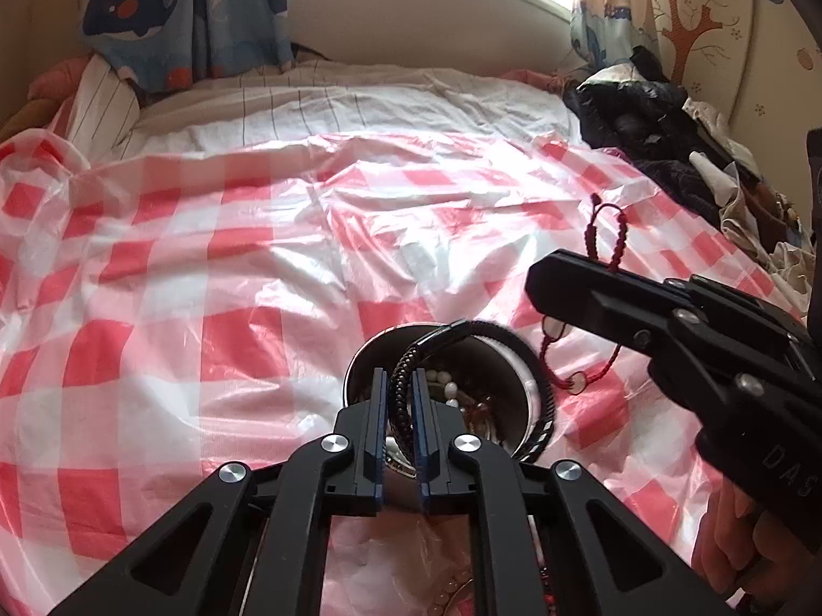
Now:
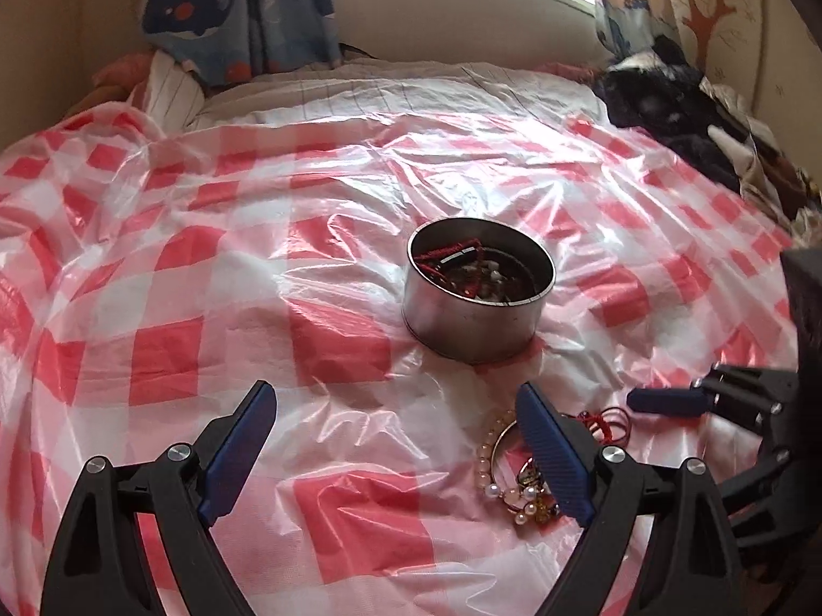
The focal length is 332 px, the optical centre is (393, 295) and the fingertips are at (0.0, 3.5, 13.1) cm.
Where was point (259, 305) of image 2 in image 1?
[170, 472]
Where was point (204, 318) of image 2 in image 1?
[118, 472]
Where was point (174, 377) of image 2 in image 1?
[105, 537]
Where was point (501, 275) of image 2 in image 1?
[459, 388]
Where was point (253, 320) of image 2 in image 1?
[168, 489]
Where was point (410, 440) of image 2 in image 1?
[356, 610]
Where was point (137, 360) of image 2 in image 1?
[66, 506]
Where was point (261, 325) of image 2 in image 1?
[178, 497]
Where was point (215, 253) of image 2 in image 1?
[118, 373]
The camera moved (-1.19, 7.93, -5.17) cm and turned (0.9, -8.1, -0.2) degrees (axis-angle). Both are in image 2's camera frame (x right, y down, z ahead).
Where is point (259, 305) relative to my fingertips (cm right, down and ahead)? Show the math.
In image 1: (170, 472)
Lens distortion: too large to triangulate
Depth by eye ≈ 18.2 cm
Right of the camera ≈ -7.8 cm
Down from the camera ≈ 0.6 cm
Offset = (right, down, depth) - fingertips = (-7.8, 0.6, 18.2) - (0.0, 3.5, 13.1) = (-7.8, -2.9, 5.1) cm
Would closing now pinch that exact spot? no
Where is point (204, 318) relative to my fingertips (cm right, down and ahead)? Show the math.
In image 1: (118, 472)
Lens distortion: too large to triangulate
Depth by eye ≈ 17.9 cm
Right of the camera ≈ -11.5 cm
Down from the camera ≈ 1.4 cm
Offset = (right, down, depth) - fingertips = (-11.5, 1.4, 17.9) - (0.0, 3.5, 13.1) = (-11.5, -2.1, 4.8) cm
Would closing now pinch that exact spot? no
